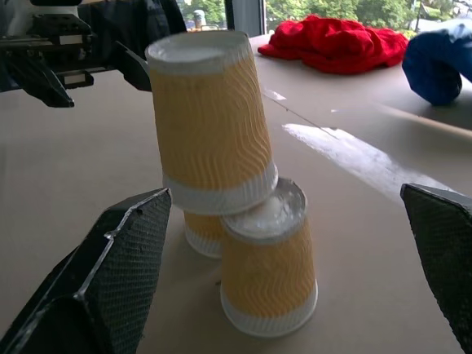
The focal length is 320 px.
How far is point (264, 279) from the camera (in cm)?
17.8
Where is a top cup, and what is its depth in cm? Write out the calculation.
Location: (220, 171)
Endpoints: (156, 131), (263, 115)
Size in pixels = √((263 - 156)² + (131 - 115)²) = 108 px
Actual size ≈ 5.6 cm
Depth = focal length × actual size / size in pixels = 320 × 5.6 / 108 = 16.6 cm
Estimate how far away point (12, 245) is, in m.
0.279
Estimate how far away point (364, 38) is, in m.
0.507
